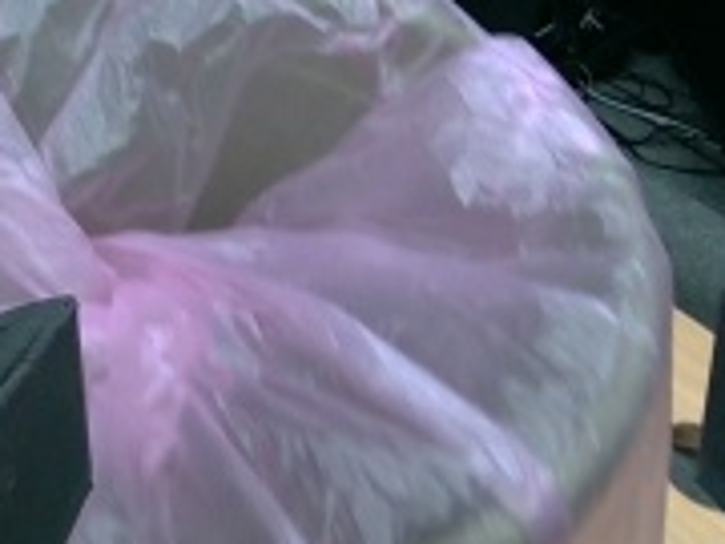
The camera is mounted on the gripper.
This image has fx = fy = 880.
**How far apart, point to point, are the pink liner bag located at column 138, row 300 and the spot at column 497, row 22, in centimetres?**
160.1 centimetres

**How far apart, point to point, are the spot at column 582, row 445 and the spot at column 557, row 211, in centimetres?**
6.0 centimetres

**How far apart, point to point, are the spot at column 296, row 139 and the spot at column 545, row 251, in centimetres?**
9.8 centimetres

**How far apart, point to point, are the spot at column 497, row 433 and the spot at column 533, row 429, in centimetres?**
0.7 centimetres

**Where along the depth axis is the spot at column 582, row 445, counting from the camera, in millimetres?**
139 millimetres

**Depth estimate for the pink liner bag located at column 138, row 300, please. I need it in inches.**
6.8 inches

